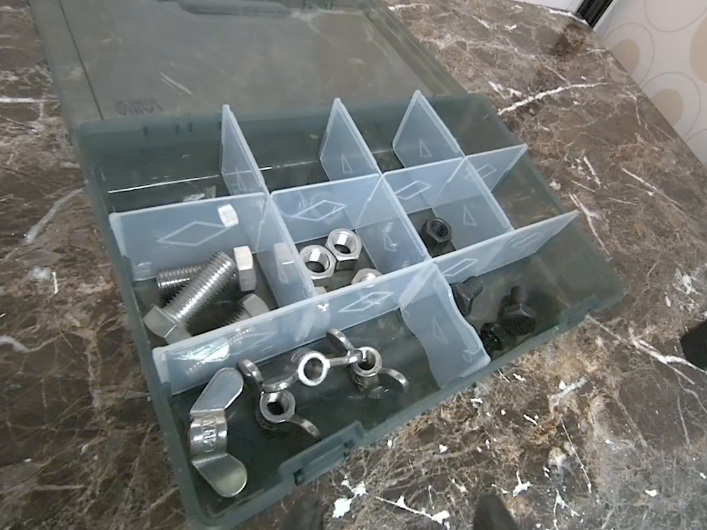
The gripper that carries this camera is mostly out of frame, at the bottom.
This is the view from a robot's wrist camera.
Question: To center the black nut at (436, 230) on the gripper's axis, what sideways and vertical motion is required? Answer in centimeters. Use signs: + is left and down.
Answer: -3.1, 3.5

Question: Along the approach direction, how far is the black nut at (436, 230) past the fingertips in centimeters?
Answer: 25.2

